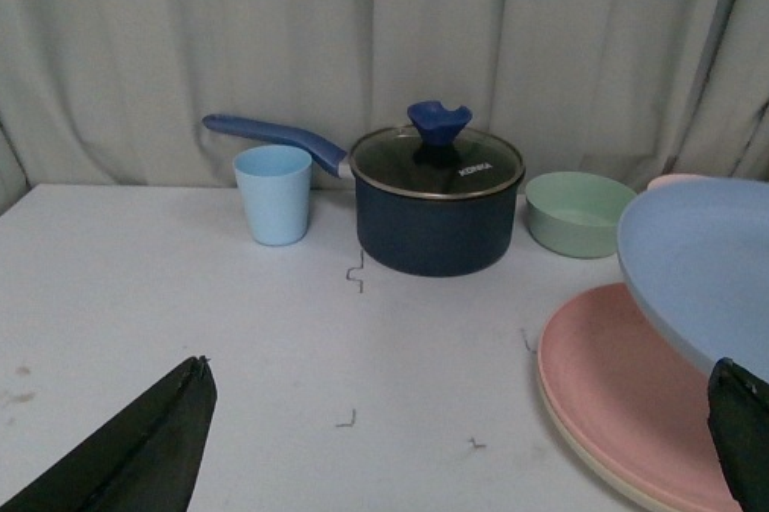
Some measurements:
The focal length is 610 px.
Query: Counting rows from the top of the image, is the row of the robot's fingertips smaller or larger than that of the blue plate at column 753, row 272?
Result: larger
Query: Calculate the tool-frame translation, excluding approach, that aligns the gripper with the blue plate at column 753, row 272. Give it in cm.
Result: right 23.1cm, then down 15.2cm
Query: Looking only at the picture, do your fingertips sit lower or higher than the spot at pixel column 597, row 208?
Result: lower
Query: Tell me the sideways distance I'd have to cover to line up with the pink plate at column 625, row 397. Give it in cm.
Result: right 16.0cm
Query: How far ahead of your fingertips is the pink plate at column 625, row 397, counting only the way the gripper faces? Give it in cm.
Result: 24.2cm
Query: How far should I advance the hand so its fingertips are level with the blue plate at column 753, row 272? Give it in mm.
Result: 256mm
